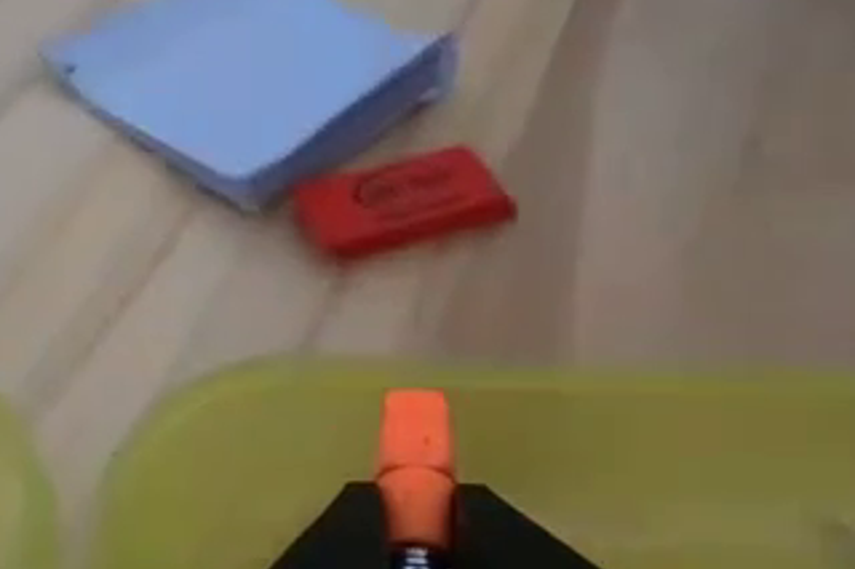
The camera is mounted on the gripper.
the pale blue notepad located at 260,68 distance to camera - 22 centimeters
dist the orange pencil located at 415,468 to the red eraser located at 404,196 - 10 centimeters
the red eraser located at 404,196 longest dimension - 5 centimeters
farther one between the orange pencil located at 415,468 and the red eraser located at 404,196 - The red eraser
